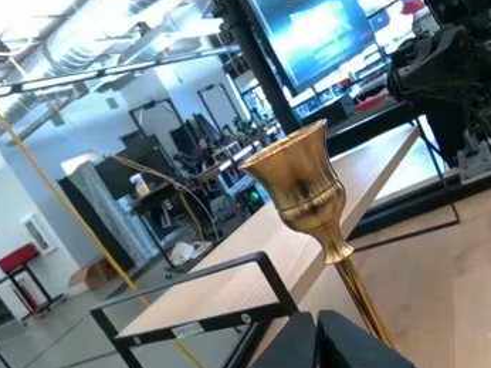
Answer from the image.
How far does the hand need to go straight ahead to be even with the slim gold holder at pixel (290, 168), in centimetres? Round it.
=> 5 cm
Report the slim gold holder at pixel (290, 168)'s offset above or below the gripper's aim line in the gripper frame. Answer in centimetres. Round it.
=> 3 cm up
